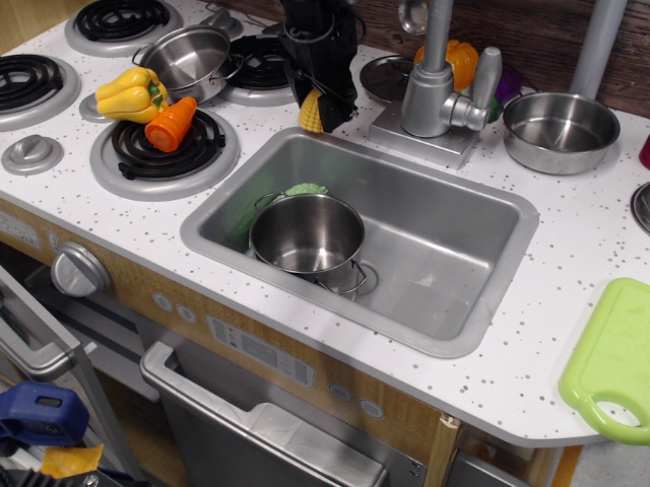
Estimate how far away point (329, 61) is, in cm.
51.0
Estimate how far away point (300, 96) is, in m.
0.58
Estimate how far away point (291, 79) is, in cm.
56.0
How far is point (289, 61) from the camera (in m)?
0.55
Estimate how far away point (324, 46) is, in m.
0.49
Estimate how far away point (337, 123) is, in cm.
56.9
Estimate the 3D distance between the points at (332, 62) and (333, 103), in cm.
3.4
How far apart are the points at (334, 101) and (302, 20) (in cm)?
7.9
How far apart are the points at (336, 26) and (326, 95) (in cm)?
6.5
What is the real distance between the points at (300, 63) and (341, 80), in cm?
4.1
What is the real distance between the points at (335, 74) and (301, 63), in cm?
3.1
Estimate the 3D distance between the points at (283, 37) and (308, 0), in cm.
9.4
